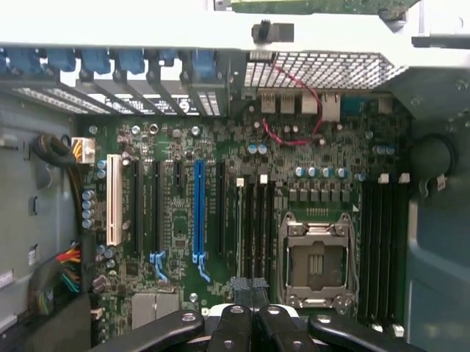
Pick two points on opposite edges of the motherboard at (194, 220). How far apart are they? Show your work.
True size ≈ 28.0 cm
Edge pixels: (84, 230), (361, 206)
Apparent size = √((361 - 84)² + (230 - 206)²) = 278 px
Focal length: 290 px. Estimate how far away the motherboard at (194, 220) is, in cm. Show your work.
Depth = focal length · true size / apparent size = 290 · 28.0 / 278 = 29.2 cm
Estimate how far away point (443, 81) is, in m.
0.186
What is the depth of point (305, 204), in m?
0.290
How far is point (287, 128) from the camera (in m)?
0.276
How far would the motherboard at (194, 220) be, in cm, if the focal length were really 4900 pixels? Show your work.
Depth = focal length · true size / apparent size = 4900 · 28.0 / 278 = 493.5 cm
